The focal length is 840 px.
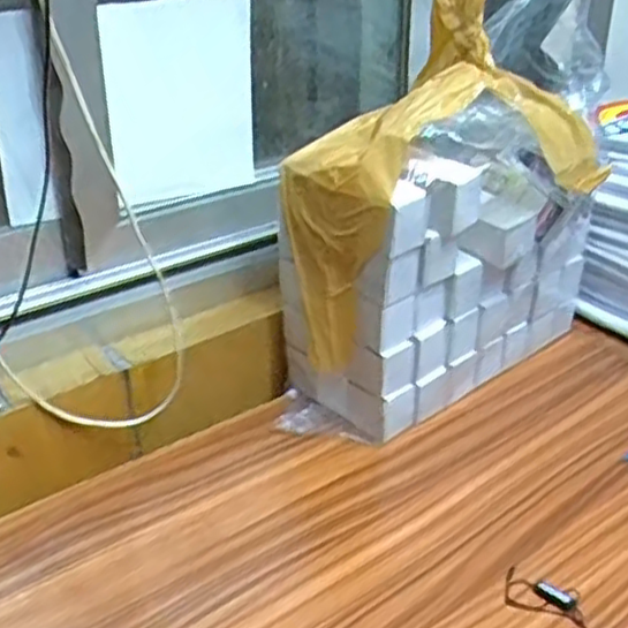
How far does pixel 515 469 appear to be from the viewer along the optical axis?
2.240ft

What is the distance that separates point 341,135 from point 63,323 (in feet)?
0.895

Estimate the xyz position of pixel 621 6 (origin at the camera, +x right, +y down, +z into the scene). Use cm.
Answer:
(43.6, -43.7, 115.9)

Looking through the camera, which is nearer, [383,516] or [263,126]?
[383,516]

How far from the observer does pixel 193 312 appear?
770 mm

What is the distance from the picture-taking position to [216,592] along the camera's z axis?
56.8 centimetres

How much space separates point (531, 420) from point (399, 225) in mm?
246

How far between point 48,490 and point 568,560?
39.8 cm

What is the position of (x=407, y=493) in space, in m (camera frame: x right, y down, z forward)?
(0.072, 0.139, 0.648)

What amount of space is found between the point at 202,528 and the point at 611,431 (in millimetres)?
359

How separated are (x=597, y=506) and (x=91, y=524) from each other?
38.2cm

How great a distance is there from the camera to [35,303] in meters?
0.681

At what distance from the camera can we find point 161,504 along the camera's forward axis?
2.136 feet

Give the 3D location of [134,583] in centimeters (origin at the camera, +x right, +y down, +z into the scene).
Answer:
(-12.1, 18.1, 57.8)

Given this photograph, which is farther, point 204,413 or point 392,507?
point 204,413

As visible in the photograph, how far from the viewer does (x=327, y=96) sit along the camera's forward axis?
93.0 centimetres

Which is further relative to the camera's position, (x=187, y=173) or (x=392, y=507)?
(x=187, y=173)

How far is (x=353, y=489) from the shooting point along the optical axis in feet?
2.137

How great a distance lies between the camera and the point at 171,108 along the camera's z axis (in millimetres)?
747

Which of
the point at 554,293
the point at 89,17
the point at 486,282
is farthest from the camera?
the point at 554,293

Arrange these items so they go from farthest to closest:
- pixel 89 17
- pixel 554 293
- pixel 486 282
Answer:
1. pixel 554 293
2. pixel 486 282
3. pixel 89 17

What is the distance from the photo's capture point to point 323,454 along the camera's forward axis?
0.692 meters

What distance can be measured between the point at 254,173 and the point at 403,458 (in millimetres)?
289
